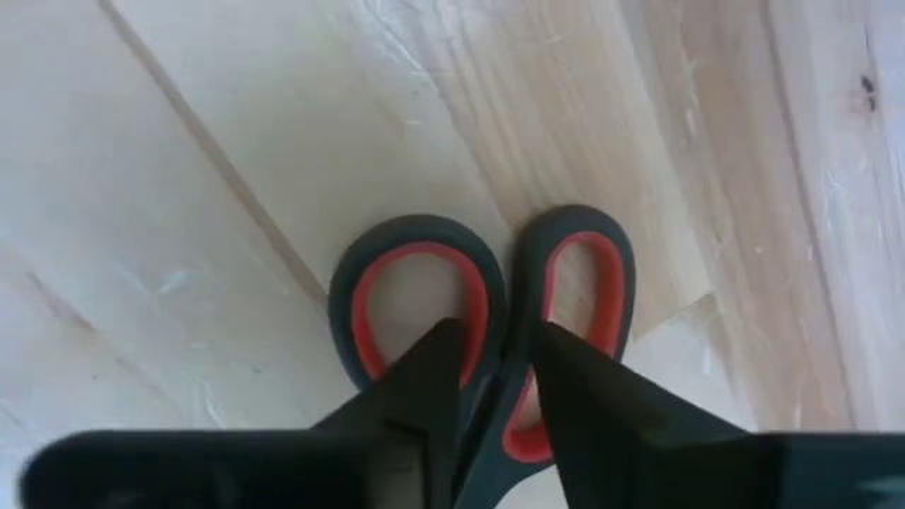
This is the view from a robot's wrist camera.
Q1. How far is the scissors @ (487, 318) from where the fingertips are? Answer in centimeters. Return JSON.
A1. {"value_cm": 1.2}

